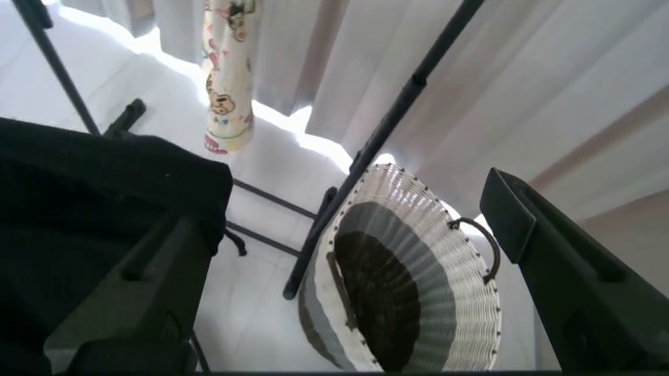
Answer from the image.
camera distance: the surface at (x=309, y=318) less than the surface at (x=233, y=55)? No.
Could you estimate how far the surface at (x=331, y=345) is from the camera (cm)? 78.2
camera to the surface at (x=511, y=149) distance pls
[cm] 98.2
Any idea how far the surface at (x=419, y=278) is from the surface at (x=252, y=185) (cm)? 62.3
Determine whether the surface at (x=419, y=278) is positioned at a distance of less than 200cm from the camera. Yes.
